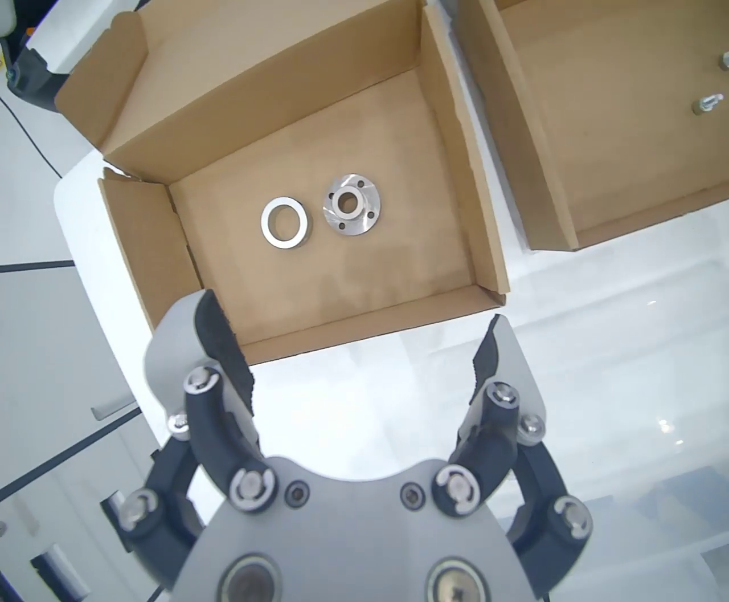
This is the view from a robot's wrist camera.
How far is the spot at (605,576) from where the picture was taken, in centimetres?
I'd say 26 centimetres.

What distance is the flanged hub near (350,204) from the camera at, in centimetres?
Roughly 26 centimetres.

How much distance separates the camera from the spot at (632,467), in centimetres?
Depth: 26 centimetres.

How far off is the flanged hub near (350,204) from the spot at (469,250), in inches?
5 inches

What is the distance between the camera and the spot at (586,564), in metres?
Its depth is about 0.29 metres.

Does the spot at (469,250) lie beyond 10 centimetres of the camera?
Yes.

